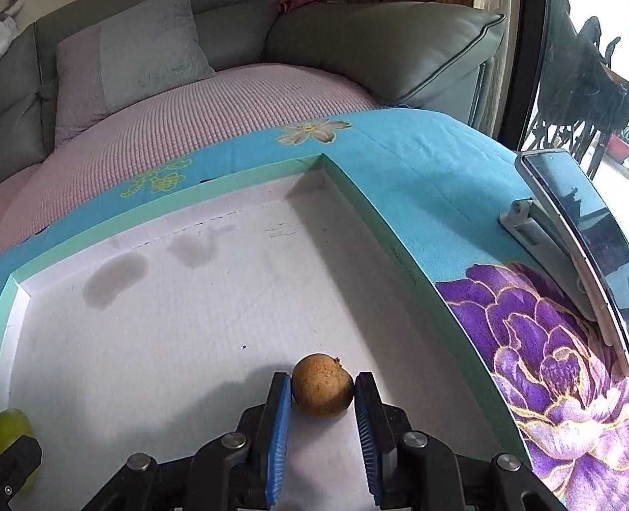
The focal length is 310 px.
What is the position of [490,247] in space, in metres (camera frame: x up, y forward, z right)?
(0.009, 0.186, 0.117)

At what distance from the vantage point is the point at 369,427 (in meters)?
0.080

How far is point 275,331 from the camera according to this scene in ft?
0.507

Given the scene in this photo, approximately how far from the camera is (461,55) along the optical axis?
38.2 centimetres

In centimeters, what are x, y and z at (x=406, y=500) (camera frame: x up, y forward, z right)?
(-6.0, 5.8, 2.3)

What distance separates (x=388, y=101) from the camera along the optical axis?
0.429 meters

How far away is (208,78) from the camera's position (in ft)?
1.942

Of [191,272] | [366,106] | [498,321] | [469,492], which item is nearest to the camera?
[469,492]

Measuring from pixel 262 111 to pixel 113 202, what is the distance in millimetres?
230

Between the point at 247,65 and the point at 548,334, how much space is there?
85.8cm

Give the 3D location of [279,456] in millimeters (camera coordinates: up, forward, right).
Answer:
(-55, 73, -10)

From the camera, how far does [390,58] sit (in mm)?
411

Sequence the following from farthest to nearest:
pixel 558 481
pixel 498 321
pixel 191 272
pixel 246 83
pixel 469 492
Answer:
pixel 246 83, pixel 191 272, pixel 498 321, pixel 558 481, pixel 469 492

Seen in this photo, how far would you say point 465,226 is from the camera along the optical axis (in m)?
0.203

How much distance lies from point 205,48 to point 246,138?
2.036 feet

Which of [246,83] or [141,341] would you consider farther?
[246,83]

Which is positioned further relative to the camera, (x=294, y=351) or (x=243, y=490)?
(x=294, y=351)

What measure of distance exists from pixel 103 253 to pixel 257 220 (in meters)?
0.128

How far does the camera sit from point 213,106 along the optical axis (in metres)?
0.420

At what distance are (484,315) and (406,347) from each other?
0.050 meters

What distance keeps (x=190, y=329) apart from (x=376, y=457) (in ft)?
0.414

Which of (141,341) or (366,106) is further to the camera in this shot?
(366,106)

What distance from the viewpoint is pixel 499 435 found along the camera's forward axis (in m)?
0.092
